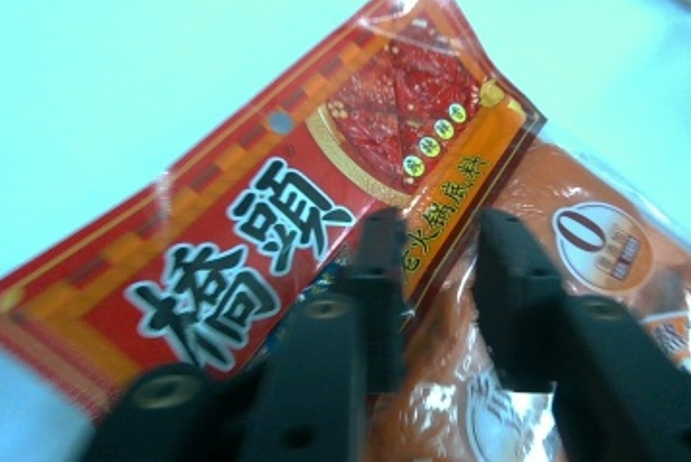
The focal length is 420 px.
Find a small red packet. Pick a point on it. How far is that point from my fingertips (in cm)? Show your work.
Where the fingertips would meet: at (435, 258), depth ≈ 11.4 cm
Small red packet: at (392, 124), depth ≈ 15.6 cm
Ahead = object depth − fingertip depth = 15.6 − 11.4 = 4.2 cm
Right of the fingertips ≈ -1.2 cm
Down from the fingertips ≈ -4.7 cm
Total distance = √(ahead² + right² + down²) = √(4.2² + (-1.2)² + (-4.7)²) = 6.4 cm
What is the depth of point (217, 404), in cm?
6.0
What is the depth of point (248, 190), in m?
0.13
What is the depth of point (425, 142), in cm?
15.8
